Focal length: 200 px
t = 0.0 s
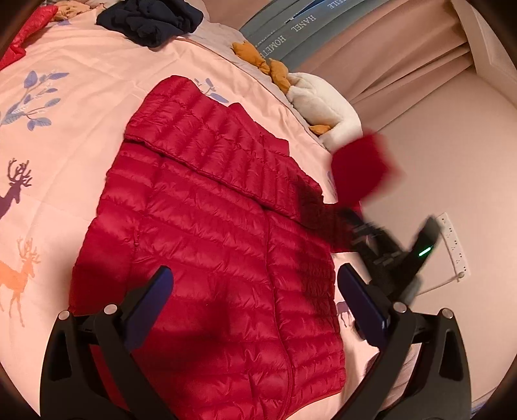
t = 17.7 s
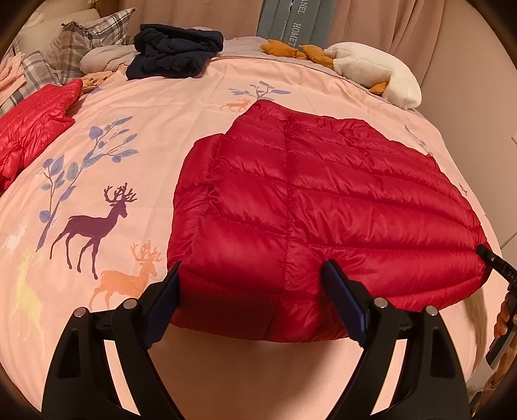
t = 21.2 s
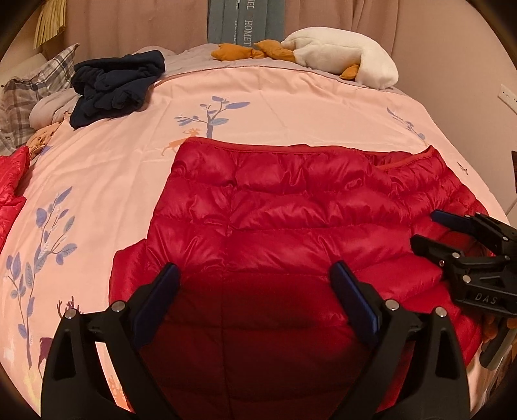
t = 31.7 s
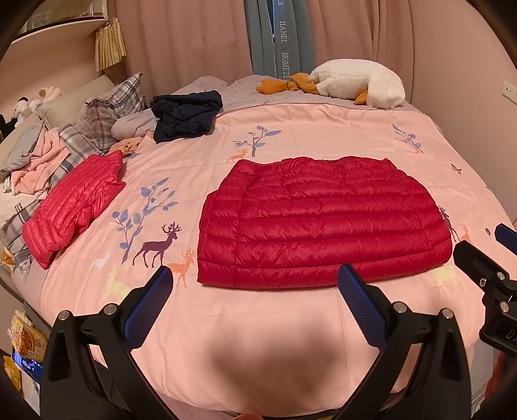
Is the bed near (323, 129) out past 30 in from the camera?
no

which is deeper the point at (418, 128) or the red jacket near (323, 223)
point at (418, 128)

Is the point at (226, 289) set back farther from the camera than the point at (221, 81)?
no

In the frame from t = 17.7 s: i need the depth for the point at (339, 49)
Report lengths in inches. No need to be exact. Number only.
22

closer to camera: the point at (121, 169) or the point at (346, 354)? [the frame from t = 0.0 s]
point at (121, 169)

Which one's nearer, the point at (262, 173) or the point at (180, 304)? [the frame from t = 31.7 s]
point at (180, 304)

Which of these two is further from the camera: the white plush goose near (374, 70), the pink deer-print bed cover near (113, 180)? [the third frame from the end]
white plush goose

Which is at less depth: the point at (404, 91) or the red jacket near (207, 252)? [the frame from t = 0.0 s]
red jacket near (207, 252)

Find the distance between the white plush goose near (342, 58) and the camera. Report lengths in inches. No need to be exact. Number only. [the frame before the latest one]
20

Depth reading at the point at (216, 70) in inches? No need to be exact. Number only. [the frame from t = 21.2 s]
17

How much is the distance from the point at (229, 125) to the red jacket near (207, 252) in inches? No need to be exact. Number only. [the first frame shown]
9

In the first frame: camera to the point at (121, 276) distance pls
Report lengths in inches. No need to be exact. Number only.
5

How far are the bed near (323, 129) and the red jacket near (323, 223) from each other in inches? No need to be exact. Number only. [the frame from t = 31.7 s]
20

